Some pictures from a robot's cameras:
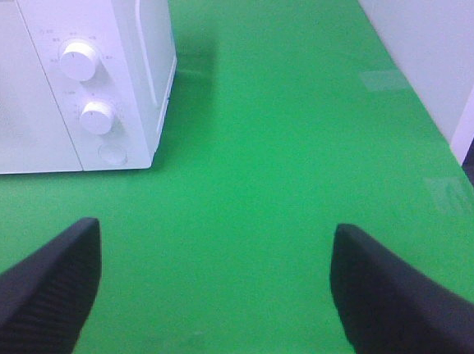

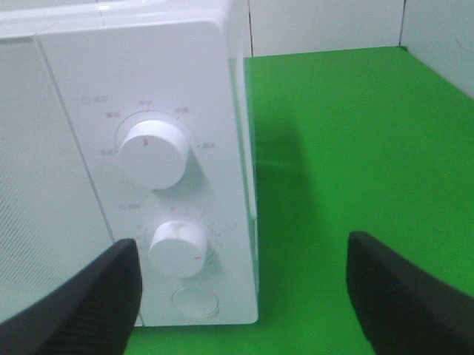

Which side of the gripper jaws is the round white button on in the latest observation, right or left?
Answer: Left.
